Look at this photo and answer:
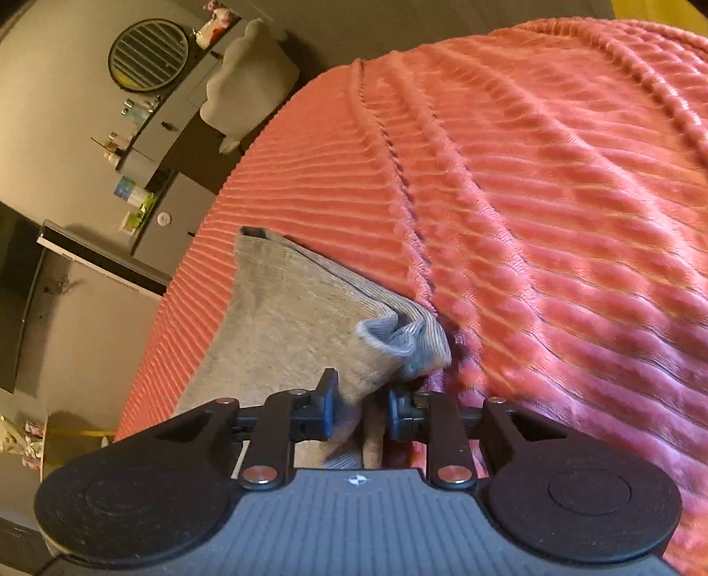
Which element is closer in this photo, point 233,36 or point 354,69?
point 354,69

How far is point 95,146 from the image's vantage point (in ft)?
3.478

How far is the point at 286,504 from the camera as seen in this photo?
51 mm

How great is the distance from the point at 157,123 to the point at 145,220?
391 millimetres

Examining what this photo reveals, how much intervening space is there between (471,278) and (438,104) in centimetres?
15.0

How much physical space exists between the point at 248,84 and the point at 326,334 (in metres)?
1.129

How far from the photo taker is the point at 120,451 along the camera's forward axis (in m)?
0.055

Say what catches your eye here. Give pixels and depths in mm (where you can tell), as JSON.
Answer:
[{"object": "ribbed cuff", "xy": [405, 344]}, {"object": "pants", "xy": [283, 310], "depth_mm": 228}]

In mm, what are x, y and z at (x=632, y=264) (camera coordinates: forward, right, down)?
(97, 108, -15)

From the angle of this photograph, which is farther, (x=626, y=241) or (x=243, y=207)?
(x=243, y=207)

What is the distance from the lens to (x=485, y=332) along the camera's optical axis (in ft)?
0.447

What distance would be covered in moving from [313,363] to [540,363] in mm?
120

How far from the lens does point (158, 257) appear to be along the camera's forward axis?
114.8cm

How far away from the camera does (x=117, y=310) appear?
57.52 inches

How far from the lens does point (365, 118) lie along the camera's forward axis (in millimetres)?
253

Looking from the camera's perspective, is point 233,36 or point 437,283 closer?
point 437,283

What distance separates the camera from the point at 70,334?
1.303 metres

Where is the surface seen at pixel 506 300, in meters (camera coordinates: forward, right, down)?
(0.133, 0.064, -0.001)
